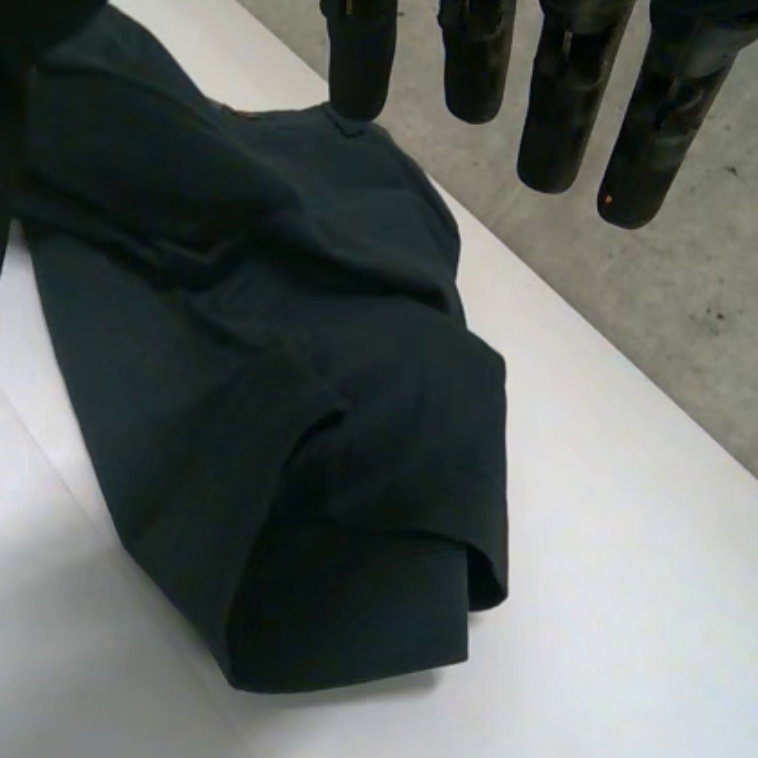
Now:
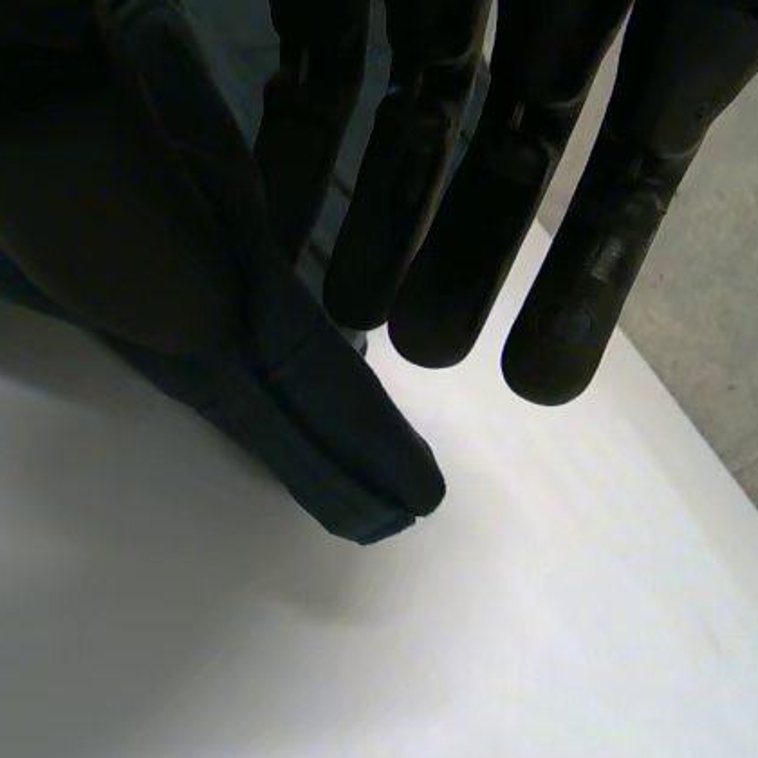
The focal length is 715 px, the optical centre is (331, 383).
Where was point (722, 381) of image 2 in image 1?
[468, 161]
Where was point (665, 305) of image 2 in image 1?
[416, 111]
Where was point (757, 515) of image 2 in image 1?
[509, 253]
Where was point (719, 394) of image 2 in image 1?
[468, 171]
